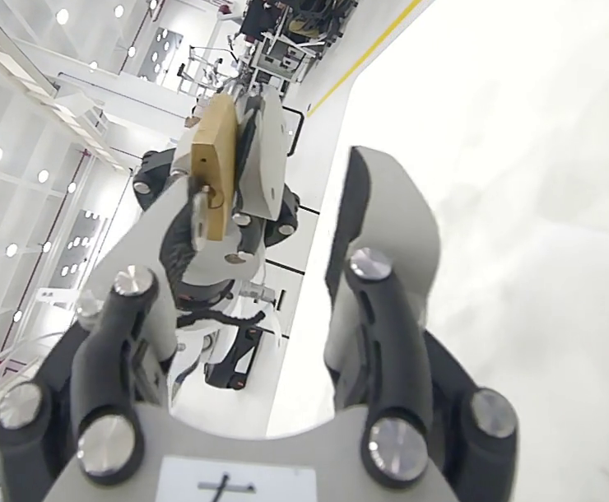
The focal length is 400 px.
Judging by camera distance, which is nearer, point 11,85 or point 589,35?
point 589,35

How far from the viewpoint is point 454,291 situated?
0.307 m

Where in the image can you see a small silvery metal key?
[199, 208]

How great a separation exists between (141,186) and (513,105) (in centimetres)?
26.1

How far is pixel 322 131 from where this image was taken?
3.673 meters

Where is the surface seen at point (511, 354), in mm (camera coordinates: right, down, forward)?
(115, 56, 248)

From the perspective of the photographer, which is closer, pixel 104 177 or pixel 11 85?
pixel 11 85

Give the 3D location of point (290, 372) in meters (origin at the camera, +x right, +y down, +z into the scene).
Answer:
(-0.018, 0.167, 0.590)

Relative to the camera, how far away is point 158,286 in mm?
87

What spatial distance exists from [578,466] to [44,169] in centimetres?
623.5

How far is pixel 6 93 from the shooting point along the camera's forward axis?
3.652m

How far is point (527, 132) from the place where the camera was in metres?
0.272

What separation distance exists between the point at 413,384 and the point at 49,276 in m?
6.593

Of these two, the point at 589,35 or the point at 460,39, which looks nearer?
the point at 589,35

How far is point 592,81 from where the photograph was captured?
231 mm

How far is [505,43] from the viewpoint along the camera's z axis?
30.9 centimetres

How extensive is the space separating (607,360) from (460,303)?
106 mm

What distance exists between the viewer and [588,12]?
0.240m
